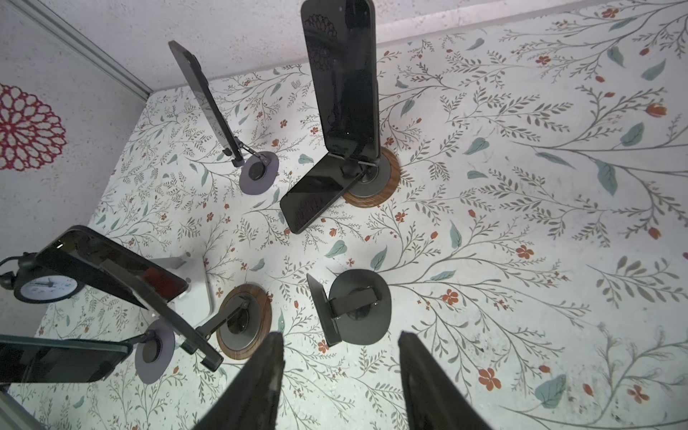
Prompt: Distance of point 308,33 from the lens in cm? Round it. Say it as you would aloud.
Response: Twenty-two centimetres.

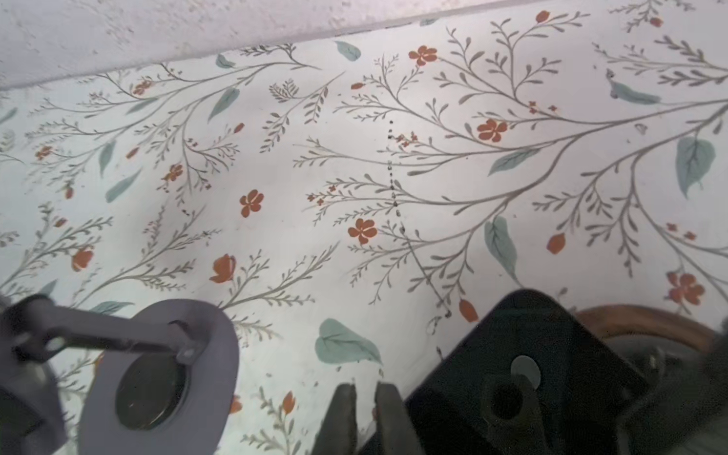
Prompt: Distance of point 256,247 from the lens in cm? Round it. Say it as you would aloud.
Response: Nineteen centimetres.

